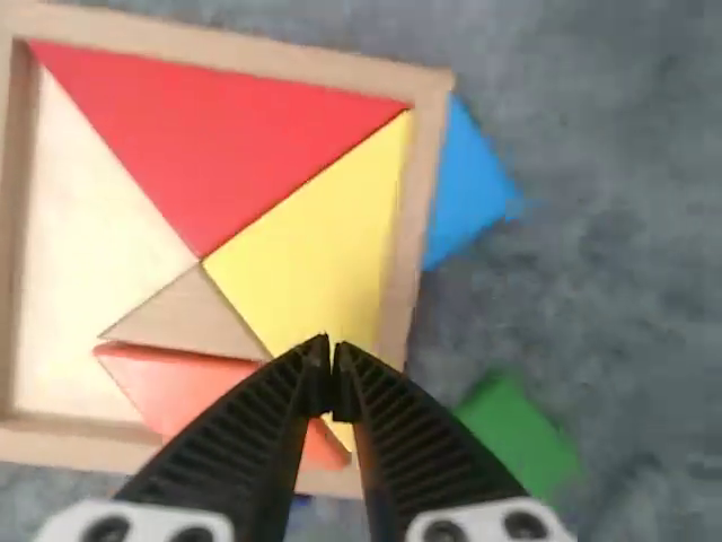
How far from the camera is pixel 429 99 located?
0.445ft

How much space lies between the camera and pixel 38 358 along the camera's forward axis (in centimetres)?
14.6

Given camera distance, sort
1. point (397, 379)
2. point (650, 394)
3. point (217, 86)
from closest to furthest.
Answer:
point (397, 379) → point (217, 86) → point (650, 394)

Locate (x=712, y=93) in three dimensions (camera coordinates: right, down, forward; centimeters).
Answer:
(10.2, -4.9, 14.6)

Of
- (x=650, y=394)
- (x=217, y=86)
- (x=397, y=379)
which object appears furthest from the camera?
(x=650, y=394)

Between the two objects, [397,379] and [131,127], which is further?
[131,127]

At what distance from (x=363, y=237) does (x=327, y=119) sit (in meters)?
0.033

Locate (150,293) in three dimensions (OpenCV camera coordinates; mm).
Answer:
(-58, 8, 145)

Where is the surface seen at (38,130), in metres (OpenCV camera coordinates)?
(-0.086, -0.036, 0.139)

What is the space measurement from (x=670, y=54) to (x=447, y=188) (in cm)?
7.5

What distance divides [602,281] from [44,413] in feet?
0.543

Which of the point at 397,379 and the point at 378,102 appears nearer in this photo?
the point at 397,379

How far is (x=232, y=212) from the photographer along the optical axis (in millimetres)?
136

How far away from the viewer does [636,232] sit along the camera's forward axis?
0.149m

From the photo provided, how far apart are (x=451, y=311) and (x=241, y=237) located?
6.4cm

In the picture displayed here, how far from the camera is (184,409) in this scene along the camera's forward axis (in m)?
0.143

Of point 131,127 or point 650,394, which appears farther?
point 650,394

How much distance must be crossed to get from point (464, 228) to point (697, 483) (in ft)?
0.361

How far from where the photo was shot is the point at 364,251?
0.139m

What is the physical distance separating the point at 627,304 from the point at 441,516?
0.107m

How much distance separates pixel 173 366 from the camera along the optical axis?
0.462 feet

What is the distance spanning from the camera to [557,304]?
151 millimetres

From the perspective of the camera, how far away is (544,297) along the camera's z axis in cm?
15.1
